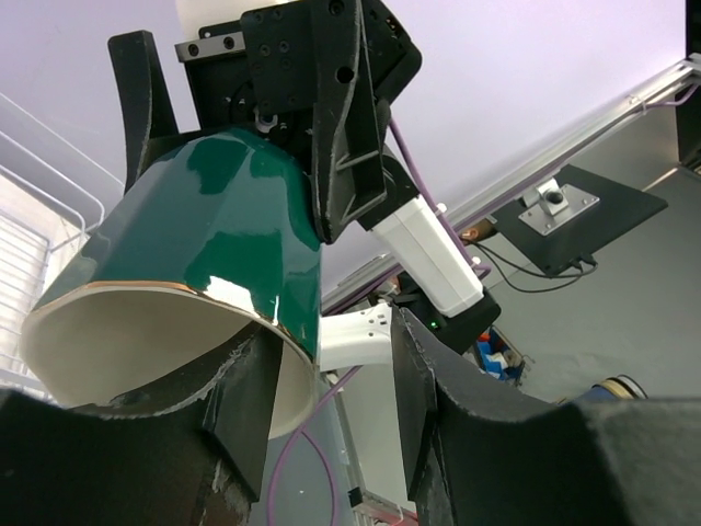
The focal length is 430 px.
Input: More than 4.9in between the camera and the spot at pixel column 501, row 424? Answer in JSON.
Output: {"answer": false}
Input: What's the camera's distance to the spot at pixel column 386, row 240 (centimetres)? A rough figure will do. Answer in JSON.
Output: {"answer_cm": 38}
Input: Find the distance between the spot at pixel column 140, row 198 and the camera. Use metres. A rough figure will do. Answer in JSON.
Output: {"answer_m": 0.13}
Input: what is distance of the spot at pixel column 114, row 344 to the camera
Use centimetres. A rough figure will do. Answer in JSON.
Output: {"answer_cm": 15}
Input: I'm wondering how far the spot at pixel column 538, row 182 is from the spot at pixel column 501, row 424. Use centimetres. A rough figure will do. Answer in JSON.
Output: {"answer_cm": 82}
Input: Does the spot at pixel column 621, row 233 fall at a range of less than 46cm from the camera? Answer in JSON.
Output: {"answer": false}
